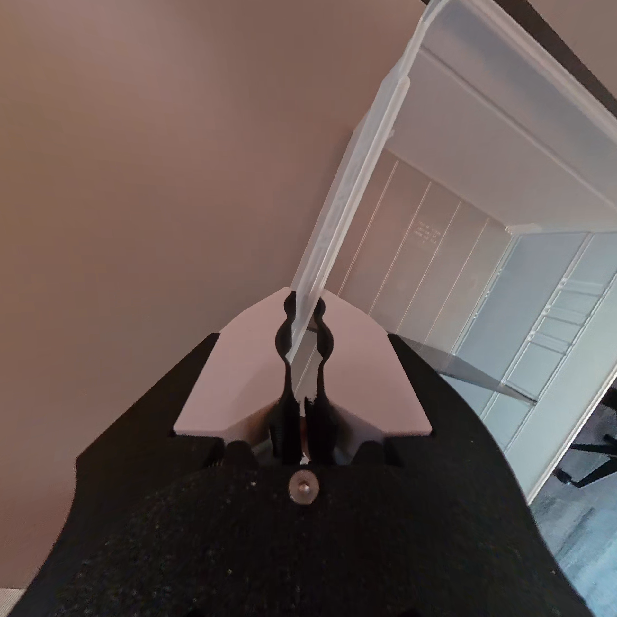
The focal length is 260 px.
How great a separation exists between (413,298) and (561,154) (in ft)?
0.43

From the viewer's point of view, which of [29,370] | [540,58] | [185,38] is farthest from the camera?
[29,370]

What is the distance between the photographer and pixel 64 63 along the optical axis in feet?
0.48

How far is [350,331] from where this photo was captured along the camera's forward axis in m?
0.10

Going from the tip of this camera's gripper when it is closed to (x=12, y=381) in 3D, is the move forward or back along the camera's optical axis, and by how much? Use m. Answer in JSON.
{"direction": "forward", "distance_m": 0.041}

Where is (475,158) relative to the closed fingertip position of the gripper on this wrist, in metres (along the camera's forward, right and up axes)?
(0.034, 0.116, 0.095)

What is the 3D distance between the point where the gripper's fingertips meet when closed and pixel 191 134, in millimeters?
132

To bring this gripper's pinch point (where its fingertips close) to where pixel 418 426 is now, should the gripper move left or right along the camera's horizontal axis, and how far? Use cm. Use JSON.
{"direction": "right", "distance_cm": 3.0}

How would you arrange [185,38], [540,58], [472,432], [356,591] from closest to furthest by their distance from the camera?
1. [356,591]
2. [472,432]
3. [540,58]
4. [185,38]

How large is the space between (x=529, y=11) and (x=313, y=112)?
0.18 meters

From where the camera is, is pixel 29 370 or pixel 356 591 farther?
pixel 29 370

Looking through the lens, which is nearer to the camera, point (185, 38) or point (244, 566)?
point (244, 566)

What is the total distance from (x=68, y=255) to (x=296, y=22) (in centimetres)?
21.3

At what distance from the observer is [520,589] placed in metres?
0.04

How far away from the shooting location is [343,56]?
17.6 centimetres

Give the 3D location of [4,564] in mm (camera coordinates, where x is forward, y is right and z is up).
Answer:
(221, -260, -219)

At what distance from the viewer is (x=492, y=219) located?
0.773 ft

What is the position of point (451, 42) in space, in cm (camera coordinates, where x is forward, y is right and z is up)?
(11.8, 6.5, 12.1)

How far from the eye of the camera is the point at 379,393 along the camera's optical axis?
0.243ft

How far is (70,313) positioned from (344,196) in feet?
0.66

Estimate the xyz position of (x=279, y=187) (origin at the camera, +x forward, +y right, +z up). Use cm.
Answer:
(19.0, -2.1, 8.9)

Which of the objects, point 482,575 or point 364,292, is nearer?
point 482,575

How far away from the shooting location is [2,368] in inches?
7.16

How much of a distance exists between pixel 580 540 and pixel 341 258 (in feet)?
9.92

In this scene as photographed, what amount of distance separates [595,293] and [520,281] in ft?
0.17

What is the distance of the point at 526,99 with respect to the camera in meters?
0.13

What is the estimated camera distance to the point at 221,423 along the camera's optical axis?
6.5cm
